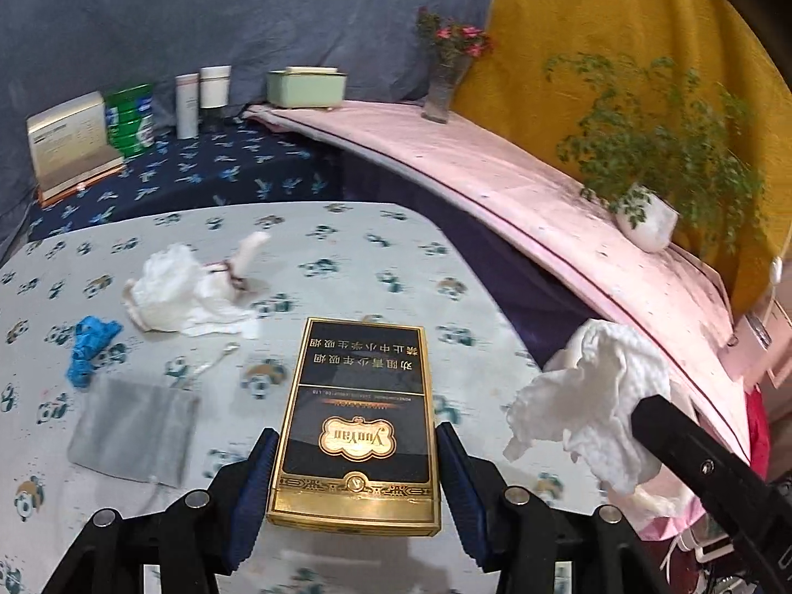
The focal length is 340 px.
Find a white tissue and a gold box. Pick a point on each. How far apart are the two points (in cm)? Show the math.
White tissue: pixel (583, 405), depth ≈ 10.3 cm
Gold box: pixel (354, 464), depth ≈ 10.4 cm
Offset across the image ≈ 8.7 cm
Depth offset = 10.4 - 10.3 = 0.1 cm
Total distance = √(offset across the image² + depth offset²) = √(8.7² + 0.1²) = 8.7 cm
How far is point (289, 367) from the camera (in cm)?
25.2
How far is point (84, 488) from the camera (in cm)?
15.7
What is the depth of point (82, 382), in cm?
20.1
